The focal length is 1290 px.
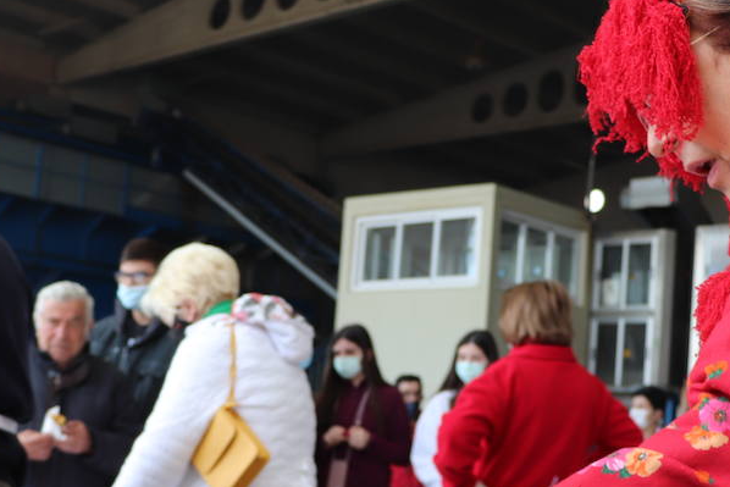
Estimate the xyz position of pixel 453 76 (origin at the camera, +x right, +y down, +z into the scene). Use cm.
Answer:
(114, -213, 1676)

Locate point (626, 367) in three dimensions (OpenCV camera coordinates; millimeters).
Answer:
(2790, 1327, 13658)

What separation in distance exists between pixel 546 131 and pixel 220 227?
14.8ft

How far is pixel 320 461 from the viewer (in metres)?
6.48

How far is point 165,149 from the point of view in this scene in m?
15.6

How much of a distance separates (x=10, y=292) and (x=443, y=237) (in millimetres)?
9487

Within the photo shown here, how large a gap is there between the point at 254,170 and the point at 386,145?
2.54 metres

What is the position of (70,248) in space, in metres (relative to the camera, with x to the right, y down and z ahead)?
(-3.19, 0.06, 14.11)

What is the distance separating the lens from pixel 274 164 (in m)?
17.2

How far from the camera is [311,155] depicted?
18827 millimetres

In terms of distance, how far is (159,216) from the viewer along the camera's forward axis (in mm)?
14992

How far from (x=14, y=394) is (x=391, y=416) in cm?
384

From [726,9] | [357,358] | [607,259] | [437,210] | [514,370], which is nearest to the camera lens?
[726,9]

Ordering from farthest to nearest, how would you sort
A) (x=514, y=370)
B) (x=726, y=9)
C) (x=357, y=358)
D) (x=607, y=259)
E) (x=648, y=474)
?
(x=607, y=259) > (x=357, y=358) > (x=514, y=370) > (x=726, y=9) > (x=648, y=474)

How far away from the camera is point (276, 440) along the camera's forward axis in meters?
3.41

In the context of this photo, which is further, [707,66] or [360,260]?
[360,260]

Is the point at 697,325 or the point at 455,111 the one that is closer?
the point at 697,325

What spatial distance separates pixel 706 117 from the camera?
140 centimetres

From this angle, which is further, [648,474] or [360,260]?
[360,260]

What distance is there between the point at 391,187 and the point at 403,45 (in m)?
3.38

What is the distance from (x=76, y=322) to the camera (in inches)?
197

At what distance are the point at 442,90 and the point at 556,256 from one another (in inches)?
191

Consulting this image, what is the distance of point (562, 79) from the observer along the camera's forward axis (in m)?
15.8
